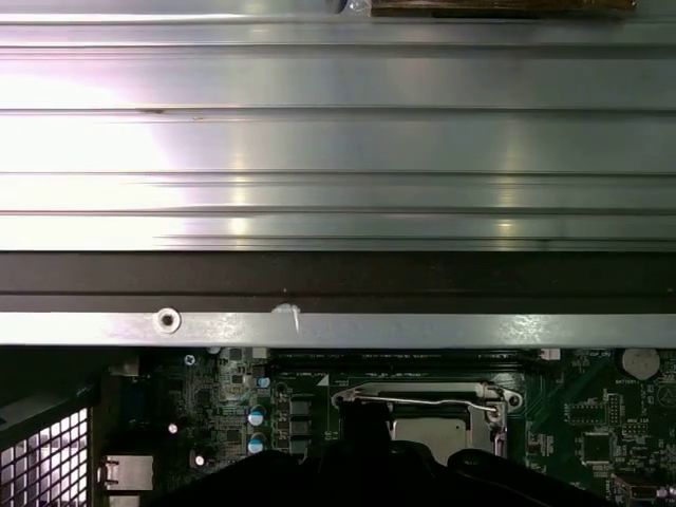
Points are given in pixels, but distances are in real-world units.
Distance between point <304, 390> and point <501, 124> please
Approx. 19.3 centimetres.

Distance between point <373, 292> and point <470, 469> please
Approx. 5.7 centimetres.

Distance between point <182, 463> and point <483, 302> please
Approx. 21.1 centimetres.

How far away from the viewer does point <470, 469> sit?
Approx. 10.2 centimetres.

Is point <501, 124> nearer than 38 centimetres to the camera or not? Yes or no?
Yes.

